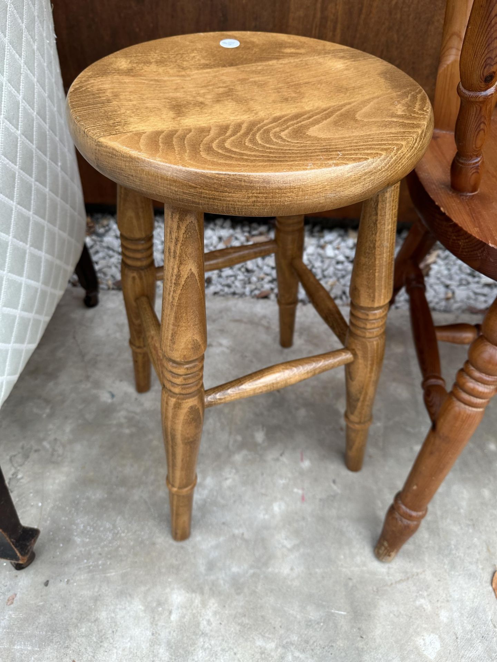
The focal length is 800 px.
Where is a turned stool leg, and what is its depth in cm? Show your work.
Position in the image: (182, 359)
Endpoints: (182, 539), (184, 211)
Size in pixels = √((184 - 182)² + (539 - 211)²) = 328 px
Actual size ≈ 36.0 cm
Distance = focal length · actual size / size in pixels = 800 · 36.0 / 328 = 87.8 cm
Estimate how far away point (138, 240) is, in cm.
105.9
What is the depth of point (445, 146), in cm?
97.7
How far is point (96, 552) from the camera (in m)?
1.037
